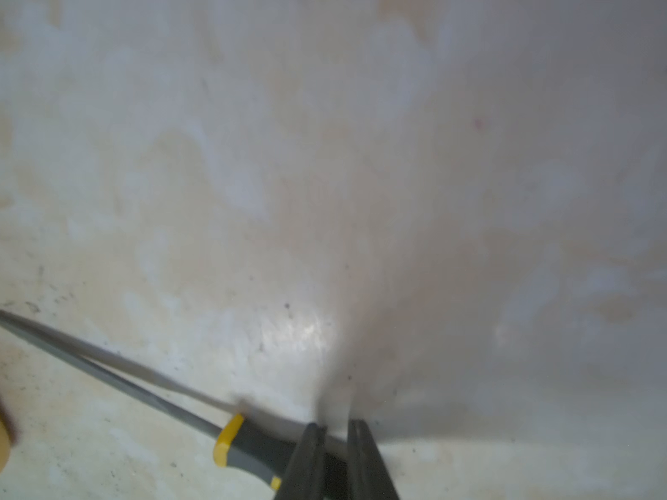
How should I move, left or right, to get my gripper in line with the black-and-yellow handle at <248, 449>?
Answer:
The black-and-yellow handle at <248, 449>? left.
